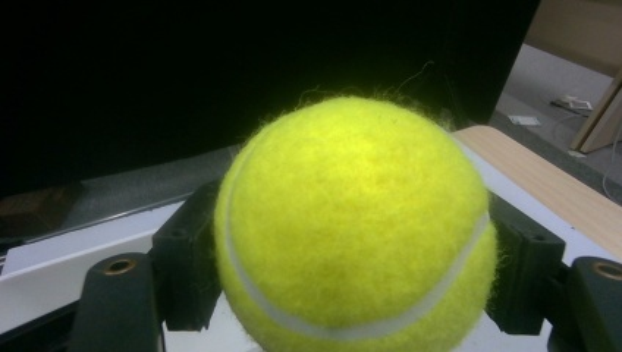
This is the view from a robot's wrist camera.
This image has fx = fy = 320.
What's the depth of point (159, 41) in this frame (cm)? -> 83.7 cm.
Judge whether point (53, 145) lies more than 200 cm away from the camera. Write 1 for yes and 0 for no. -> 0
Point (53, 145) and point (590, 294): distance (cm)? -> 124.4 cm.
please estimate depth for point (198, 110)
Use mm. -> 1009 mm.
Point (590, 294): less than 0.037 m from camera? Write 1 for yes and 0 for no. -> 0
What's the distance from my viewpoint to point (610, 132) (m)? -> 1.389 m.
